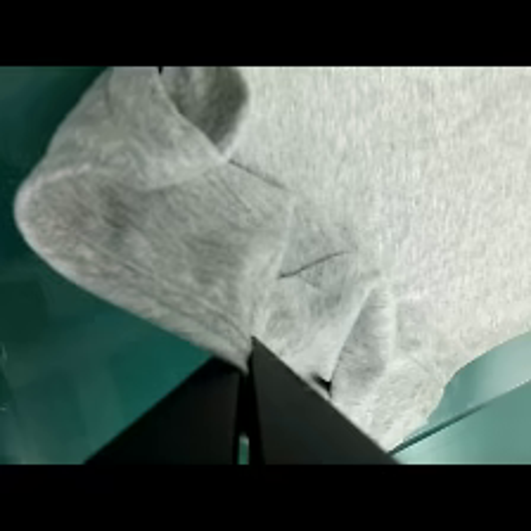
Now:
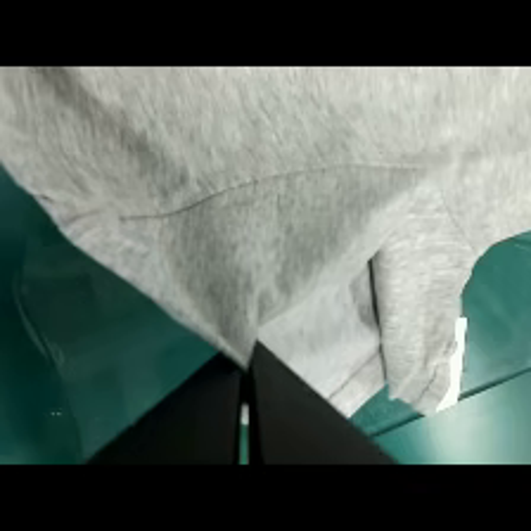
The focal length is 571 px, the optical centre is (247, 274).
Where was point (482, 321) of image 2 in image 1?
hidden
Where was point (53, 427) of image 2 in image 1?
out of view
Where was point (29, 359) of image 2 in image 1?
out of view
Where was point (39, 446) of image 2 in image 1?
out of view
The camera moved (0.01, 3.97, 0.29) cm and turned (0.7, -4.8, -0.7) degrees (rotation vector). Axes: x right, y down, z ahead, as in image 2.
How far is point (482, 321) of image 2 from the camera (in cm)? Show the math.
In image 1: hidden, so can't triangulate
Estimated depth: about 33.3 cm
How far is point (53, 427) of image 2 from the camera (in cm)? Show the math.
In image 1: out of view, so can't triangulate
Estimated depth: about 25.7 cm
